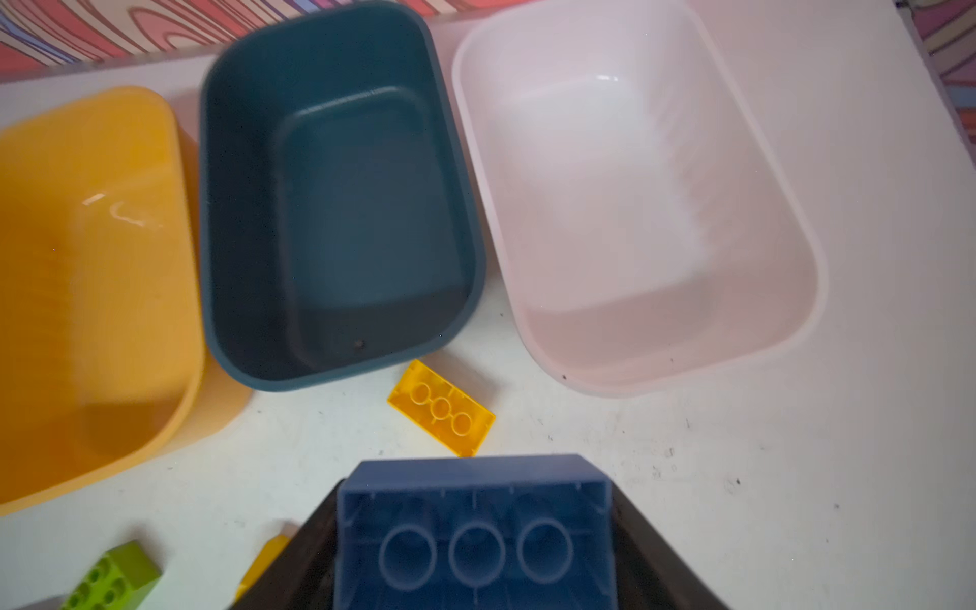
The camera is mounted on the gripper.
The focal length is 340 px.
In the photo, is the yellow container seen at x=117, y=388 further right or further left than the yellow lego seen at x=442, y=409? left
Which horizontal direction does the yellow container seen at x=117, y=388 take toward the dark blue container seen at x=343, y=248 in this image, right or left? right
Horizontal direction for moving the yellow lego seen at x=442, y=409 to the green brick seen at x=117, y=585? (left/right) left
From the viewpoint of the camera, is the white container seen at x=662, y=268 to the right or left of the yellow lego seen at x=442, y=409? right
